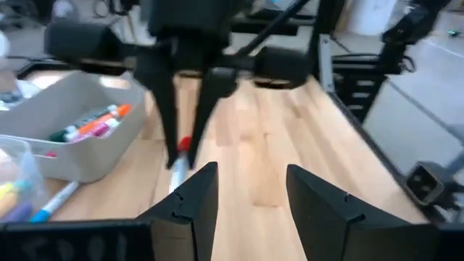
Moving straight along its axis, the tool tip reaches the level of the grey bin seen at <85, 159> after 18.1 centimetres.
The gripper, to aim squarely at the white marker seen at <55, 203>, must move in the image down.
Along where the gripper points, the separation between its tips and the white marker seen at <55, 203> is 14.9 centimetres.
With respect to the fingers, the white marker seen at <55, 203> is located on the left.
In the photo, the grey bin is found to the left of the gripper.
